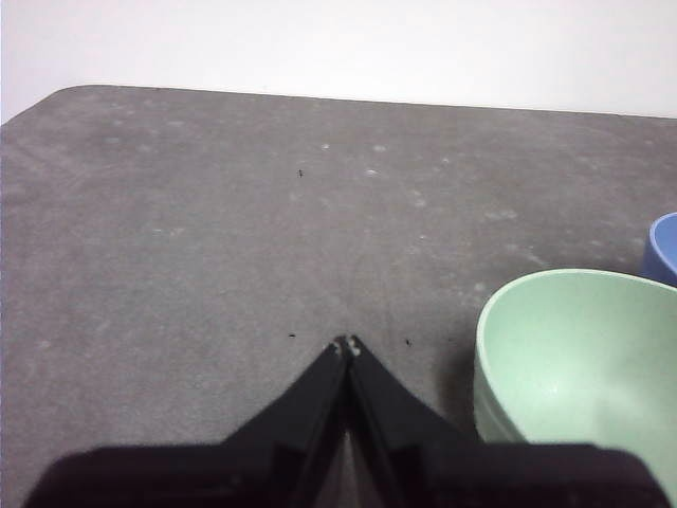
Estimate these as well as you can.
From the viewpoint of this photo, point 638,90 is 31.1 inches away.
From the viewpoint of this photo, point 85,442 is 9.2 inches away.
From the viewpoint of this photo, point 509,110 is 30.8 inches away.
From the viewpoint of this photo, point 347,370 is 4.3 inches away.
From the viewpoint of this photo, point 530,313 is 9.9 inches away.
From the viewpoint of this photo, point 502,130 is 27.3 inches away.
